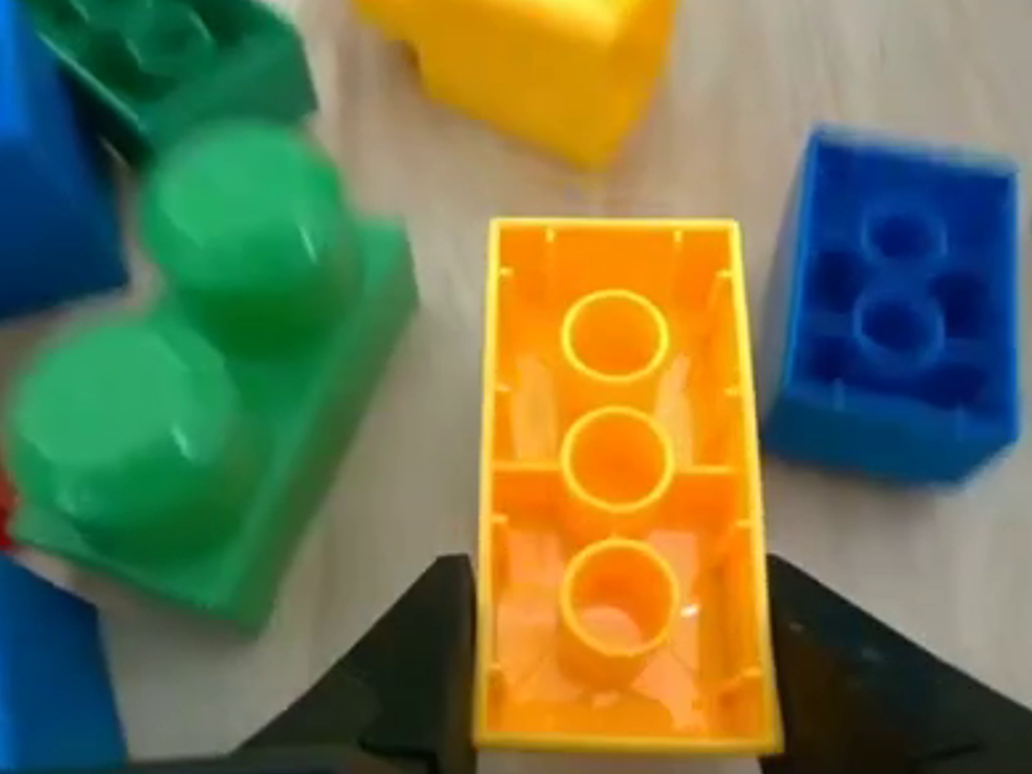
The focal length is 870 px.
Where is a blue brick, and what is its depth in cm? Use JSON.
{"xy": [895, 304], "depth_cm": 12.0}
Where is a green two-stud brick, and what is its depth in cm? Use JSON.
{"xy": [206, 376], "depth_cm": 10.1}
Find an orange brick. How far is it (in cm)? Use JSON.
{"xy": [626, 488], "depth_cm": 10.1}
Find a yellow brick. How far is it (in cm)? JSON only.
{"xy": [517, 43], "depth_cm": 13.9}
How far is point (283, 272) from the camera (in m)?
0.106
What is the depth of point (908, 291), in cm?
12.0
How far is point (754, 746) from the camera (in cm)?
8.4
